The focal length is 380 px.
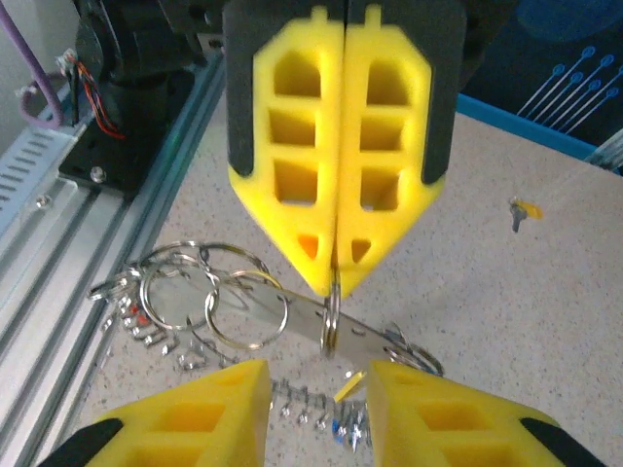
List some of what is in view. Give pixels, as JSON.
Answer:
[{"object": "flat metal strip", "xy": [292, 313]}]

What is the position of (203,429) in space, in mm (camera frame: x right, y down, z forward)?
(-21, 37, 72)

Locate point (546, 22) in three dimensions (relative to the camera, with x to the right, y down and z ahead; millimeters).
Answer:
(356, -327, 574)

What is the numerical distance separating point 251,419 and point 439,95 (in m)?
0.079

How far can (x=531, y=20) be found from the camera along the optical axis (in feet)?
1.883

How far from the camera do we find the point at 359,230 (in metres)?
0.091

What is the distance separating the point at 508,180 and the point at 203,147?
44.1 cm

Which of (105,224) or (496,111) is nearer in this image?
(105,224)

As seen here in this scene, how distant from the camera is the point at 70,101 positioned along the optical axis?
0.401 m

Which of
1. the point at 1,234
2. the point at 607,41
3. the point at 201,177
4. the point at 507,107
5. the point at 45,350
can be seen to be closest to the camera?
the point at 45,350

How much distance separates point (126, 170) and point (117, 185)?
1.9cm

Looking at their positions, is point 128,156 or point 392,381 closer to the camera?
point 392,381

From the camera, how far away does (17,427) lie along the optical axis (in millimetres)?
249

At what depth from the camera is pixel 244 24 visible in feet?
0.269

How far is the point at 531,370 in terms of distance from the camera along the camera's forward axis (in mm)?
402

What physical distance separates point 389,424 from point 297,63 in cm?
7.7

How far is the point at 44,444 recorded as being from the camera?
0.249m

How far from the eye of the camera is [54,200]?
0.337m
